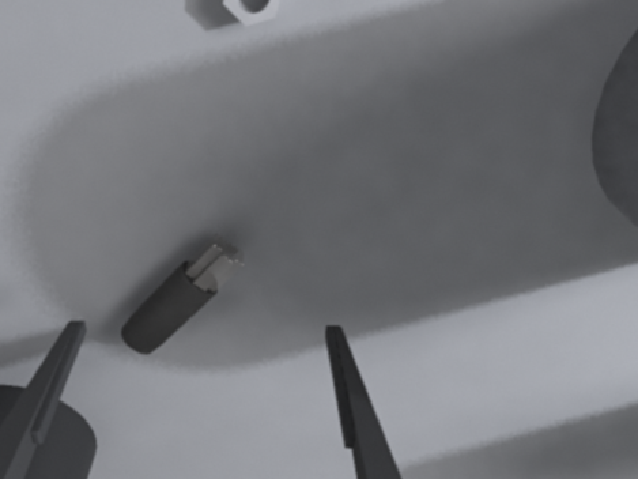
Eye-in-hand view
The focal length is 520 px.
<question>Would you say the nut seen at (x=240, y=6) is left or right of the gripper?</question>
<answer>right</answer>
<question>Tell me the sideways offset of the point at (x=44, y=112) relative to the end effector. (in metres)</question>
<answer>0.046 left</answer>
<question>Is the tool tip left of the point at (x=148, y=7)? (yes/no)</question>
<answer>no</answer>
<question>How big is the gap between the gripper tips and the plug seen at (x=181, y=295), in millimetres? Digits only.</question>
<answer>21</answer>
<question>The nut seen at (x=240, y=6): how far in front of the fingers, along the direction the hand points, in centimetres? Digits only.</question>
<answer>2.2</answer>
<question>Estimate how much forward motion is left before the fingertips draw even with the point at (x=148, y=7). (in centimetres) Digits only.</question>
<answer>2.9</answer>
